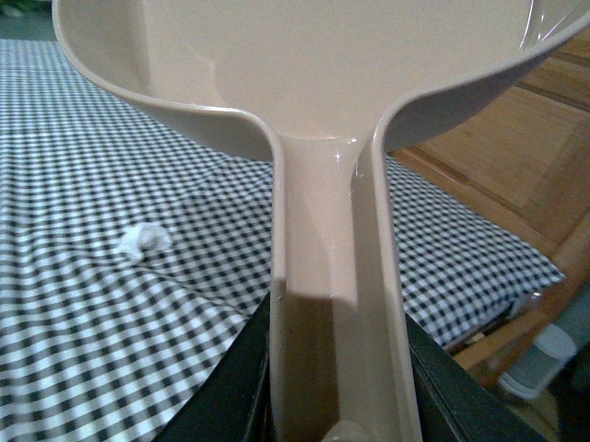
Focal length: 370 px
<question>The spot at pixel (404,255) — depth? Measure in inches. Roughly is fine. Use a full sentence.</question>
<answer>The spot at pixel (404,255) has a depth from the camera of 23 in.</answer>
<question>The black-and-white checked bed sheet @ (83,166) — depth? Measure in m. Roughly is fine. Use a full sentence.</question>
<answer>Measured from the camera, the black-and-white checked bed sheet @ (83,166) is 0.62 m away.</answer>
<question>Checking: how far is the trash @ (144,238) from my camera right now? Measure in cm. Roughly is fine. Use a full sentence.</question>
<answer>In camera coordinates, the trash @ (144,238) has a depth of 49 cm.</answer>
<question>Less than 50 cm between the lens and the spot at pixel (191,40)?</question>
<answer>yep</answer>
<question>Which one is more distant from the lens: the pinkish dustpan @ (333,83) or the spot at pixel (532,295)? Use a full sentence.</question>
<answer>Of the pinkish dustpan @ (333,83) and the spot at pixel (532,295), the more distant from the viewpoint is the spot at pixel (532,295).</answer>
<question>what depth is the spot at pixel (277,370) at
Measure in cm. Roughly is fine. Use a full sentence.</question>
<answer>In camera coordinates, the spot at pixel (277,370) has a depth of 7 cm.</answer>
